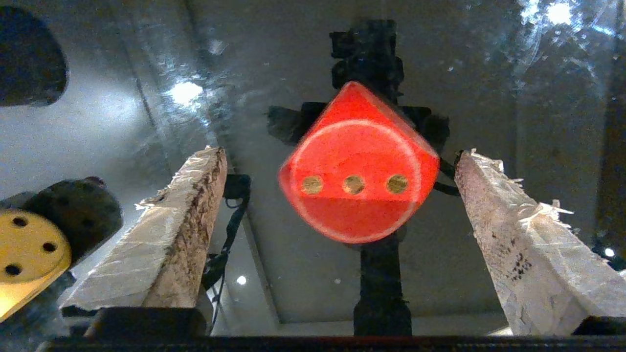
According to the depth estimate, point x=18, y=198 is nineteen centimetres from the camera.
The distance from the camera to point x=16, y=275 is nineteen centimetres.
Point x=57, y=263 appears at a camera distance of nineteen centimetres.
